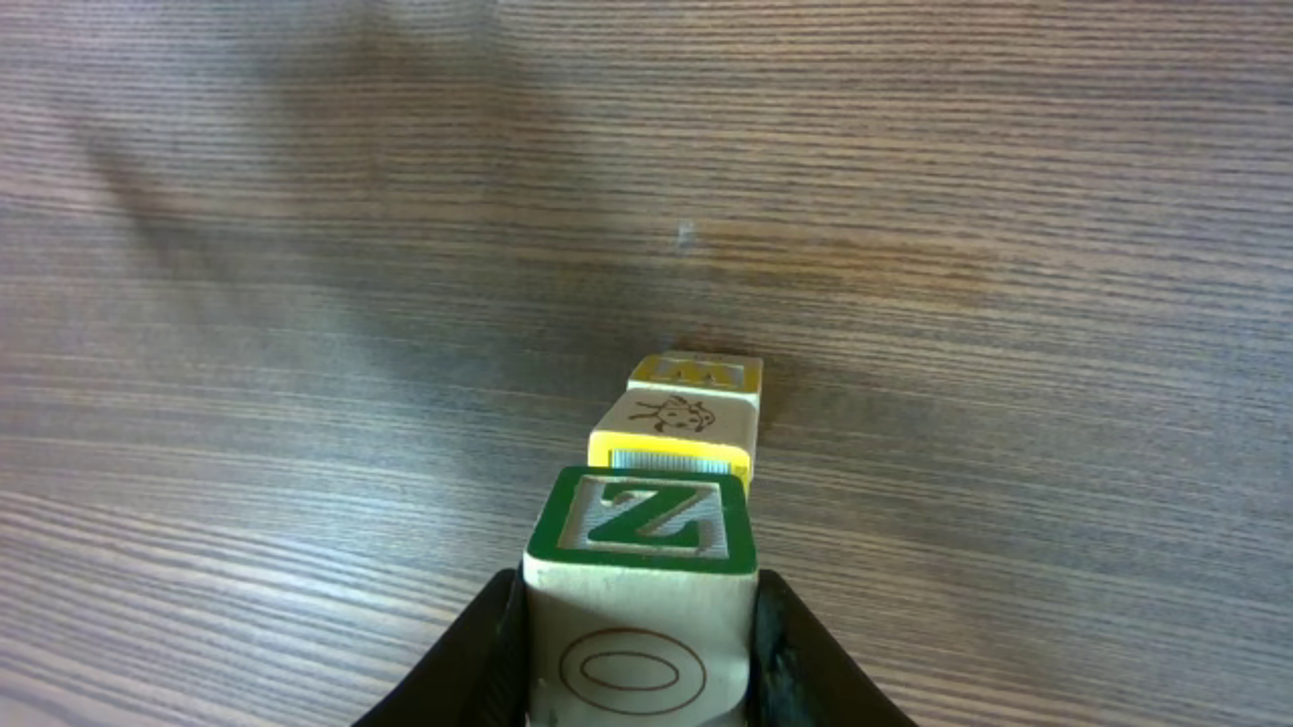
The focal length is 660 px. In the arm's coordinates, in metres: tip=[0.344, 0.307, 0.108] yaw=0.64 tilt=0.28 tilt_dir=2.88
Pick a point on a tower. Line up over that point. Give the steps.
Tower: pixel (677, 429)
Spot straight below the gripper: (639, 601)
Offset right in the picture ≈ 0.001 m
Offset up in the picture ≈ 0.016 m
Picture right, in the arm's axes = (cos(yaw), sin(yaw)) = (cos(0.64), sin(0.64)) = (0.802, 0.597)
Picture up, in the arm's axes = (-sin(yaw), cos(yaw)) = (-0.597, 0.802)
Move = offset right × picture right + offset up × picture up = 0.001 × (0.802, 0.597) + 0.016 × (-0.597, 0.802) = (-0.009, 0.013) m
Goal = tip + move = (0.344, 0.307) + (-0.009, 0.013) = (0.335, 0.320) m
Distance to move = √((-0.009)² + 0.013²) = 0.016 m
Lined up already (within 0.02 m)? 0.016 < 0.02, so yes
